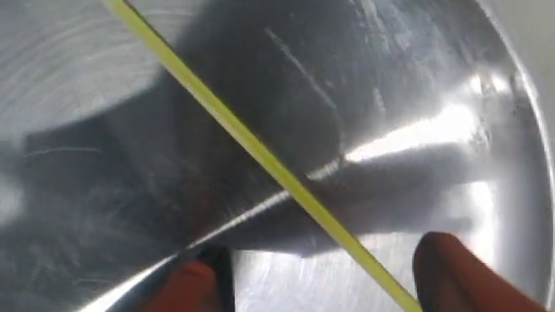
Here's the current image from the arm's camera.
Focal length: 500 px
My fingers need to get to the stick at (x=255, y=151). Left or right, up or down, forward or back, by how much each, in meters? 0.025 meters to the left, 0.010 meters up and 0.062 meters forward, relative to the hand.
